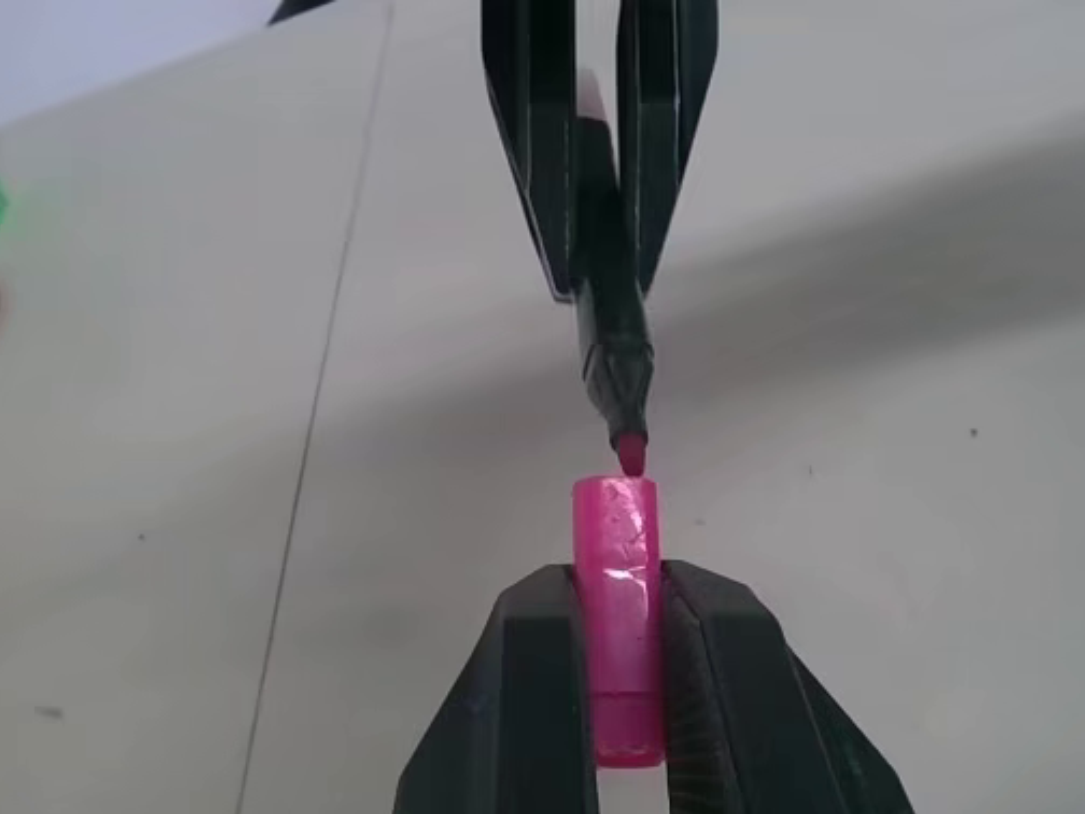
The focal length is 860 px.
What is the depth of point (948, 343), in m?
0.274
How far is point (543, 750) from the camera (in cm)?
6.6
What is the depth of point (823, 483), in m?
0.260
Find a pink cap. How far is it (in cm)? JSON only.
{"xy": [612, 507], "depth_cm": 9.9}
